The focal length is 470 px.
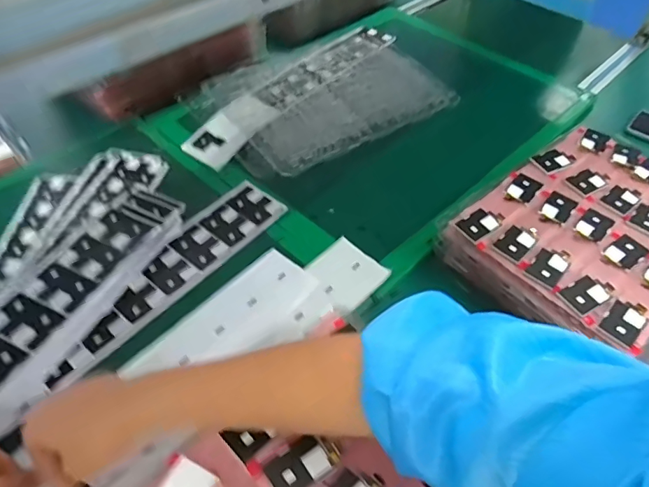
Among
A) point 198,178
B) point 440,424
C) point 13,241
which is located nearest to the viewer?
point 440,424

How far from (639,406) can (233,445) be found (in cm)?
28.3

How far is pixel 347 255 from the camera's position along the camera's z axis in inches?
22.82

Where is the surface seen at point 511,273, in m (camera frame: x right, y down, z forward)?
(0.205, 0.033, 0.514)

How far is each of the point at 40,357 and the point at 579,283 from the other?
558mm

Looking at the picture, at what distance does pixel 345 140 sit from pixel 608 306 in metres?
0.40

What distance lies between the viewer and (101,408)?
32.7 centimetres

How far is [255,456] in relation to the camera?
36.9 centimetres

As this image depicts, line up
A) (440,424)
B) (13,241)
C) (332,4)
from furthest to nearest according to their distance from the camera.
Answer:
1. (332,4)
2. (13,241)
3. (440,424)

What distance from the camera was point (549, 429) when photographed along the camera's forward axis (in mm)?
217

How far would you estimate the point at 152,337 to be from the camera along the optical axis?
0.49m

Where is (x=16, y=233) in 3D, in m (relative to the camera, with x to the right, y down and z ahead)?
(-0.376, -0.012, 0.582)

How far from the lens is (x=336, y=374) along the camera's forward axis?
0.35m

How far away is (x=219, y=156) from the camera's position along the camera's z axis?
688 mm

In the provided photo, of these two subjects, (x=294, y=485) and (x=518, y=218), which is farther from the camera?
(x=518, y=218)

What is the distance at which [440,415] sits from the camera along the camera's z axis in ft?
0.85

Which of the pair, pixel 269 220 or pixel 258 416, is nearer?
pixel 258 416

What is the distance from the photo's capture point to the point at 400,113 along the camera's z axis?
2.450 feet

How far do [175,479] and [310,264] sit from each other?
0.28m

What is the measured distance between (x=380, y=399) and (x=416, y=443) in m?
0.03

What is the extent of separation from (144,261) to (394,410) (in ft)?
1.26

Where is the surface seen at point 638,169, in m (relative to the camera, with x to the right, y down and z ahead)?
(0.415, -0.098, 0.616)

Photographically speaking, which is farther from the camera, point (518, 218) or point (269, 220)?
point (269, 220)
